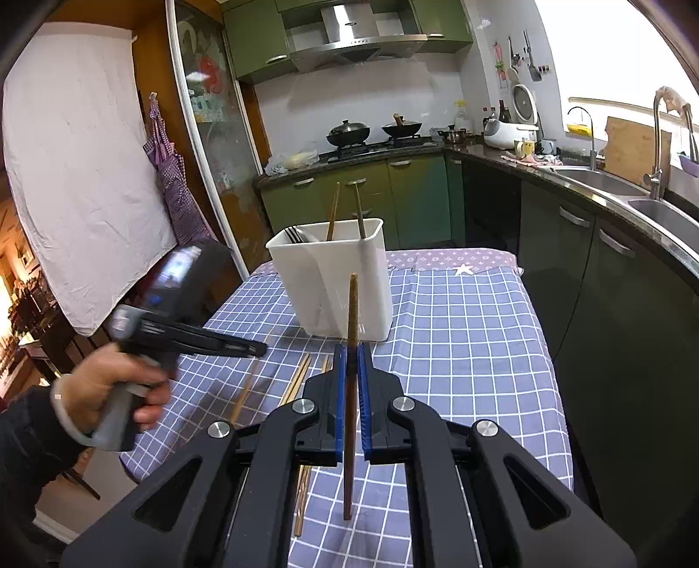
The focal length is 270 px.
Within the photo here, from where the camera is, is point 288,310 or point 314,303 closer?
point 314,303

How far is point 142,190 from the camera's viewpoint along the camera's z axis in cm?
96.8

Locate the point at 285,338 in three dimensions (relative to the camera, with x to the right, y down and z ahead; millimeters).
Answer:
(-100, 80, 420)

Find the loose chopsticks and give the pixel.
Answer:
(301, 376)

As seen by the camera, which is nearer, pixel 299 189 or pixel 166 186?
pixel 166 186

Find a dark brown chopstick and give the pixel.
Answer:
(351, 306)

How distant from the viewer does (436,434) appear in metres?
0.065

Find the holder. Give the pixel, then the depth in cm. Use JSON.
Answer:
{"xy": [340, 284], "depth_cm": 32.5}

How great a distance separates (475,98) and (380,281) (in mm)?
2143

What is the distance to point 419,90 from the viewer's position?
5.670 feet

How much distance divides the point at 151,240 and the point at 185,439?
1145 millimetres

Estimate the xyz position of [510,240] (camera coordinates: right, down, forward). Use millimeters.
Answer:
(719, -209, 1022)

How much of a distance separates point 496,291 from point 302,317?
12.47 inches

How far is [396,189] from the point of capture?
1.699 meters

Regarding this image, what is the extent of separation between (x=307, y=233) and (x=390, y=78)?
213.6 cm

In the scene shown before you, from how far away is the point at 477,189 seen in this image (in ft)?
4.014

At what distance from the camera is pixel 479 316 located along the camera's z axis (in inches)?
14.28

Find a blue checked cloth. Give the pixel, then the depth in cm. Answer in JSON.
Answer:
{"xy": [458, 328], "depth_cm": 35.6}

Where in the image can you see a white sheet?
[87, 175]

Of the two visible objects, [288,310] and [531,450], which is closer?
[531,450]

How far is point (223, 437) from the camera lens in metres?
0.063

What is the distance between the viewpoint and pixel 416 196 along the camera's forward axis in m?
1.729
